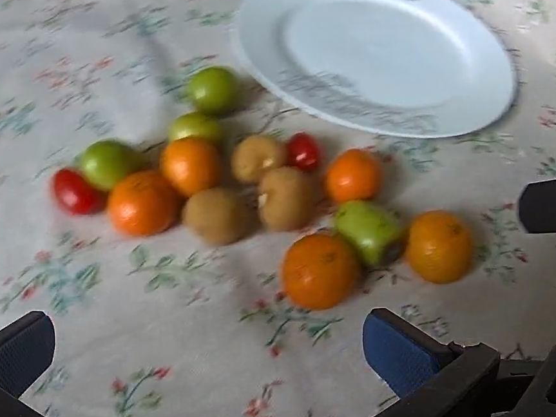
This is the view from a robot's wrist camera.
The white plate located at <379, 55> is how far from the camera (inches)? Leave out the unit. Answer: 12.5
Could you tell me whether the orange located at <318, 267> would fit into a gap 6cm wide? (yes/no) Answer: Yes
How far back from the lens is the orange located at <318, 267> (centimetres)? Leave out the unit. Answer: 19.3
